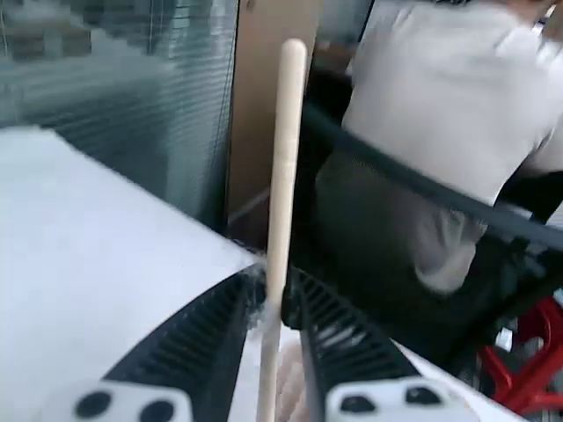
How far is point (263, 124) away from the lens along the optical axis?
46.81 inches

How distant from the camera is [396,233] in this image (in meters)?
0.659

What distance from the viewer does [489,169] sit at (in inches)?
25.27

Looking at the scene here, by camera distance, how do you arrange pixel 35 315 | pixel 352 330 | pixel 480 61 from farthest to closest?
pixel 480 61 > pixel 35 315 > pixel 352 330

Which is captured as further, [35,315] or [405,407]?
[35,315]

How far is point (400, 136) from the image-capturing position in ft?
2.236

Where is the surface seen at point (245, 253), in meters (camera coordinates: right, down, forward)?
(-0.063, 0.061, 0.570)

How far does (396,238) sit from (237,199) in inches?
27.26

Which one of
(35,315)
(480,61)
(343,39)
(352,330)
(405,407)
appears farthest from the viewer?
(343,39)

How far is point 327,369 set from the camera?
8.8 cm

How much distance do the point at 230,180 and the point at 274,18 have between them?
1.500 feet

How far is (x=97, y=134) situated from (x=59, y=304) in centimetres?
47.7

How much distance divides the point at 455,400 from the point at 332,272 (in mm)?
700

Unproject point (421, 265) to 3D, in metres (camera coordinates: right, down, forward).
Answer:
(0.223, 0.092, 0.667)

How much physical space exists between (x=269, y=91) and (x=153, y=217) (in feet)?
2.206

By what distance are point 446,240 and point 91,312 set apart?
0.506 metres

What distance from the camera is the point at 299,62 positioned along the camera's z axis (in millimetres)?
106

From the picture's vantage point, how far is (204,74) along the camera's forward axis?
95.6 cm

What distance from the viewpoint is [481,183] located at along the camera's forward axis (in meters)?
0.646

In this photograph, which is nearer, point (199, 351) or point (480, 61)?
point (199, 351)

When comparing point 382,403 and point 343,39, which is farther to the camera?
point 343,39

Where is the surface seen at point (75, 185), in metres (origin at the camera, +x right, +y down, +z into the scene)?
(-0.321, -0.038, 0.598)

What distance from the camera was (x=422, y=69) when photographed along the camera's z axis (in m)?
0.667
